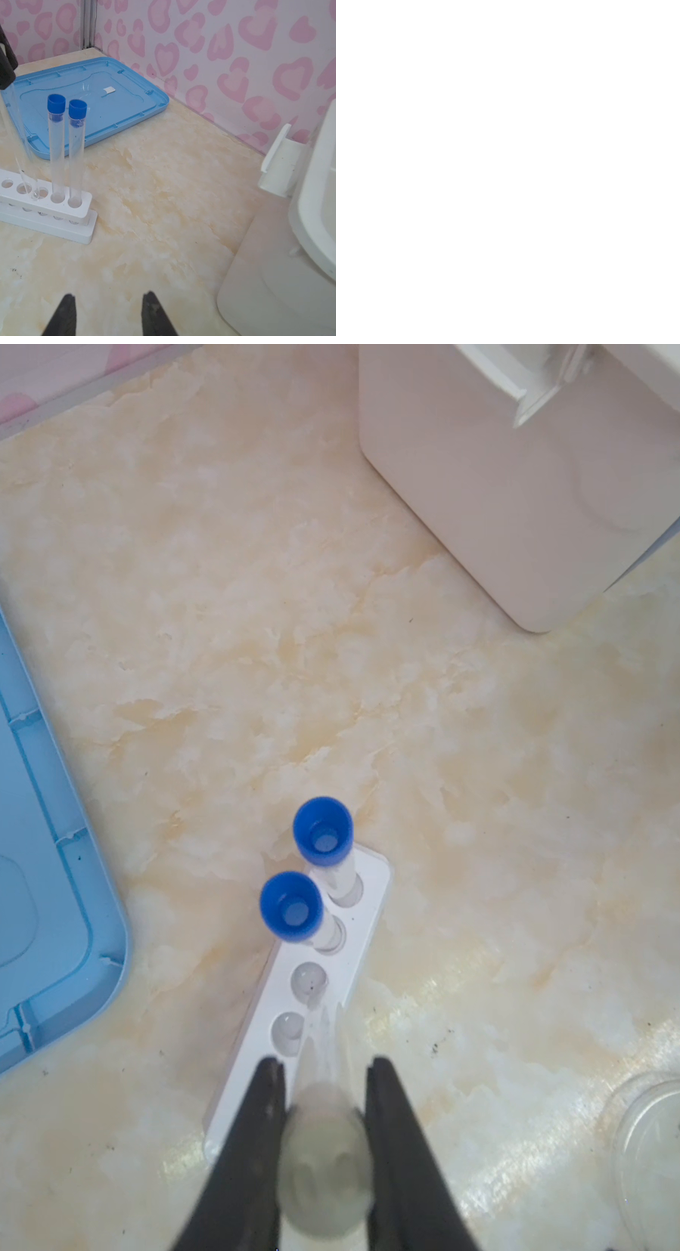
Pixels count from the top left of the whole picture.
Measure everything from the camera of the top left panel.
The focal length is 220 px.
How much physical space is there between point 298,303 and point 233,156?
0.321 metres

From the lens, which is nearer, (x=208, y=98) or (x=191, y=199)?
(x=191, y=199)

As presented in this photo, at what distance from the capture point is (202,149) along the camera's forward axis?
0.471 metres

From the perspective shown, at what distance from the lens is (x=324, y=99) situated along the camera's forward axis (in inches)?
18.16

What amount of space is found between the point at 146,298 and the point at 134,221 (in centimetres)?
23.0

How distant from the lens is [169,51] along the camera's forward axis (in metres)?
0.574

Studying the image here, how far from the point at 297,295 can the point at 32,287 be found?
24.1 centimetres

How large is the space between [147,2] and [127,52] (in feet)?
0.410

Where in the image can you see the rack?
(32, 216)

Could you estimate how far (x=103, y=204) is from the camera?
31.4 cm

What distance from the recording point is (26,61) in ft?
1.892

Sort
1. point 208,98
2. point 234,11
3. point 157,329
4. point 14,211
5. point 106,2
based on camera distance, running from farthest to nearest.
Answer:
point 106,2
point 208,98
point 234,11
point 14,211
point 157,329

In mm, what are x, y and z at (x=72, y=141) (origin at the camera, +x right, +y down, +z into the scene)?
(-91, -24, 198)

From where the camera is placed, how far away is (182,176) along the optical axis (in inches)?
15.92

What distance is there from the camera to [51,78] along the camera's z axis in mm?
475

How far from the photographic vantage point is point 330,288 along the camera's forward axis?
0.162 metres

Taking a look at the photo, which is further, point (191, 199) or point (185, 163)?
point (185, 163)

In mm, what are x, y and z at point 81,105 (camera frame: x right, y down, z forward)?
(-76, -51, 185)
